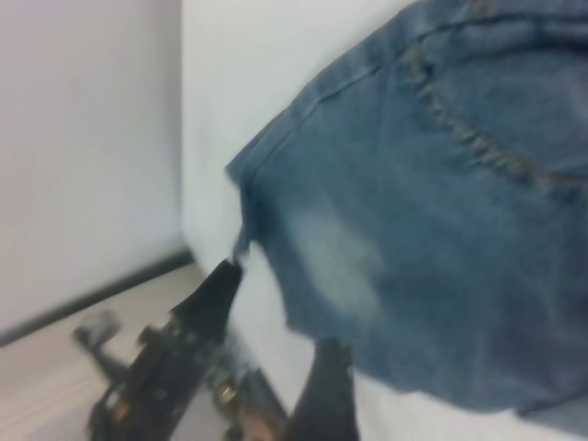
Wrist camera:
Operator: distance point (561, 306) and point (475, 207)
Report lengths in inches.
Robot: 2.4 inches
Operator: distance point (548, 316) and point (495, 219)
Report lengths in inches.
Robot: 2.1 inches
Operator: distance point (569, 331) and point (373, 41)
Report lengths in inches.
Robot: 6.8 inches
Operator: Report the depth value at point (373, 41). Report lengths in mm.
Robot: 290 millimetres
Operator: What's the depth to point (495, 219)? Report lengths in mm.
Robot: 273 millimetres
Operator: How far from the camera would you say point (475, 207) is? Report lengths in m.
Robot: 0.281 metres
